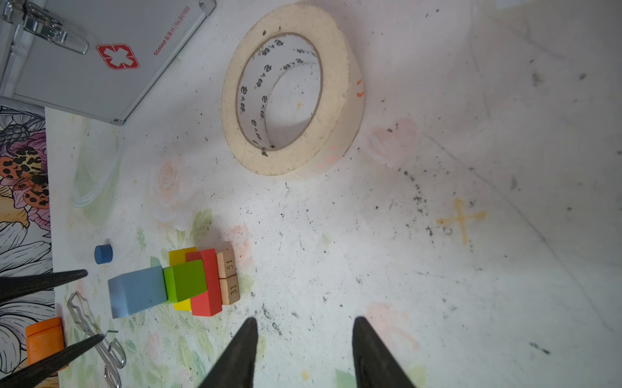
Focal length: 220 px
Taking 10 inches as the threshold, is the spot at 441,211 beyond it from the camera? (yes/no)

No

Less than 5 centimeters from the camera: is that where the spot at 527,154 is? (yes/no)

No

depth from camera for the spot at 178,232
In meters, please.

0.284

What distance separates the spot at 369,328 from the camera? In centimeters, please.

8.4

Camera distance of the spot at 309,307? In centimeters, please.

19.0

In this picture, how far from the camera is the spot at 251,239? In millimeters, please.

223

